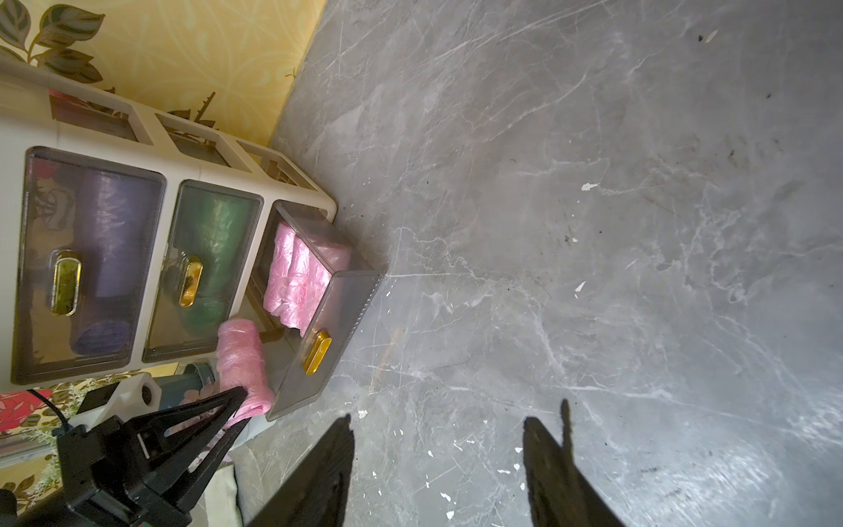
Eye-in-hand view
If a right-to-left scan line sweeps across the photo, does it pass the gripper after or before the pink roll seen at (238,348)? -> before
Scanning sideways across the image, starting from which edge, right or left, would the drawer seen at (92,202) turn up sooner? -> left
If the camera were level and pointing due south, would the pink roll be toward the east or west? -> east
